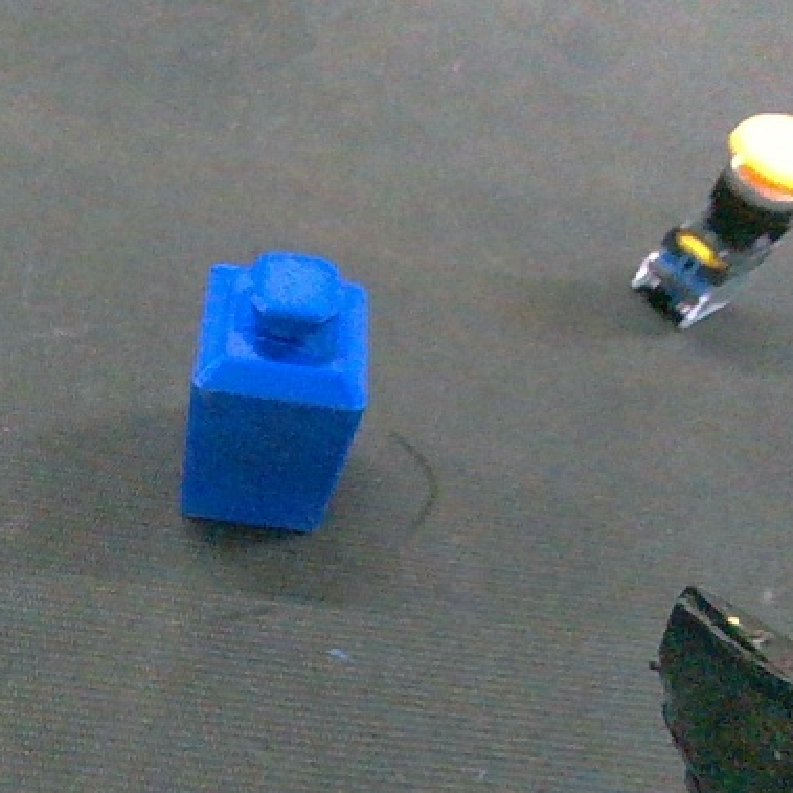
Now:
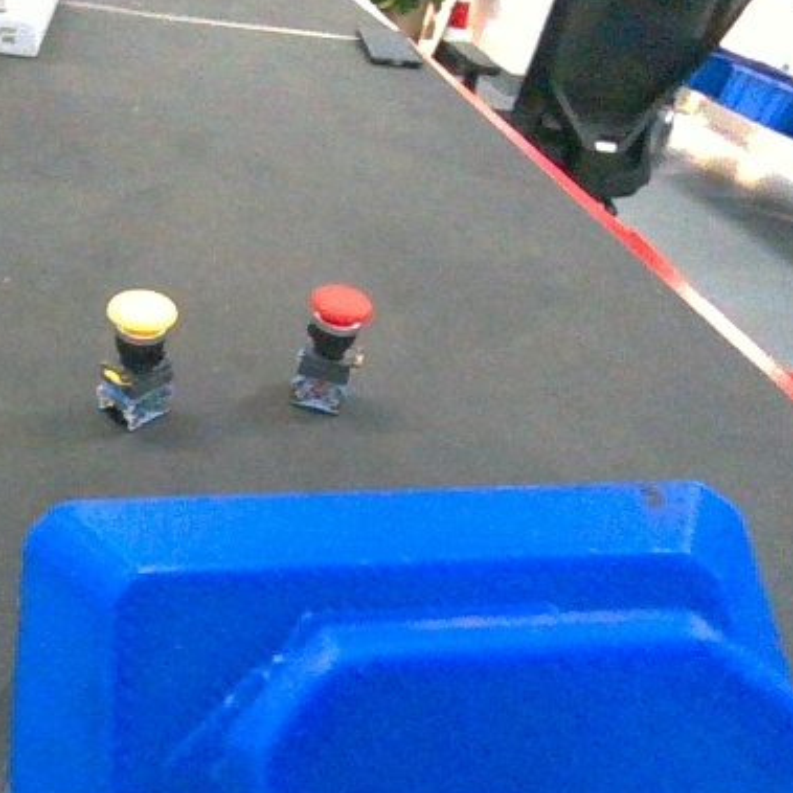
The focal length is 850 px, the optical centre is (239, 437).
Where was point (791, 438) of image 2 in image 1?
out of view
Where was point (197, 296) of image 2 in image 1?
[715, 120]
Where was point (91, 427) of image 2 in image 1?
[622, 314]
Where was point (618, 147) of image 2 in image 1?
out of view
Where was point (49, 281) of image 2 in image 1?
[509, 75]
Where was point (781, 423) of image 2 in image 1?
out of view
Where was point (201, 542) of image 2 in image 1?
moved
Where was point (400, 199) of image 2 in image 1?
out of view
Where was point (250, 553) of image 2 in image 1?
out of view
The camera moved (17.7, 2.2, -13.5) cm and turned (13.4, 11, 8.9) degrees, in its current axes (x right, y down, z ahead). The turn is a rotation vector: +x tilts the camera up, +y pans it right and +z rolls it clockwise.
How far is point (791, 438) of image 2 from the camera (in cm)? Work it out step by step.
Same point in image 1: out of view, so can't triangulate
Depth by eye ~ 63.1 cm
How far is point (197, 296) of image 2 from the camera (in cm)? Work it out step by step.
Same point in image 1: (715, 120)
Lens distortion: small
Without the rotation = (715, 120) rotated by (-13.4, -11, -8.9) degrees = (466, 299)
Parallax in x = 466 - 197 = 269 px
Pixels from centre = 466 - 239 = 227 px
Depth = (focal length * move right - pixels from centre * move ahead) / parallax = (850 * 17.7 - 227 * (-13.5)) / 269 = (15045 - (-3064.5)) / 269 = 18109.5 / 269 = 67.3 cm
